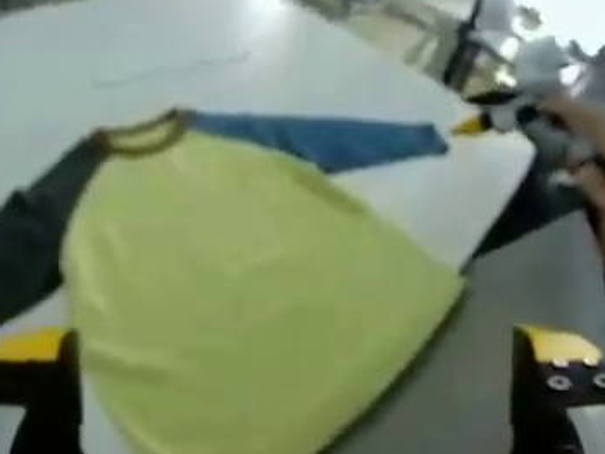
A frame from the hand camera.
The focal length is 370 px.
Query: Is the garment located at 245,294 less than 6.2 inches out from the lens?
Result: No.
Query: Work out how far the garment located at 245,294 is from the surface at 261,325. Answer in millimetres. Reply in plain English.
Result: The 3D distance between the garment located at 245,294 and the surface at 261,325 comes to 35 millimetres.
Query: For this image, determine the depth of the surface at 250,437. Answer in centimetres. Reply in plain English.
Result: The z-distance from the camera to the surface at 250,437 is 25 centimetres.
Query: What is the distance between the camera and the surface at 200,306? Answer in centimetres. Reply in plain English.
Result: From the viewpoint of this photo, the surface at 200,306 is 32 centimetres away.
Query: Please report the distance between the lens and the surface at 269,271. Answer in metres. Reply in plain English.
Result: In this image, the depth of the surface at 269,271 is roughly 0.36 metres.
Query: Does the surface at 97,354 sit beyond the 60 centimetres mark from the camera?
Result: No.
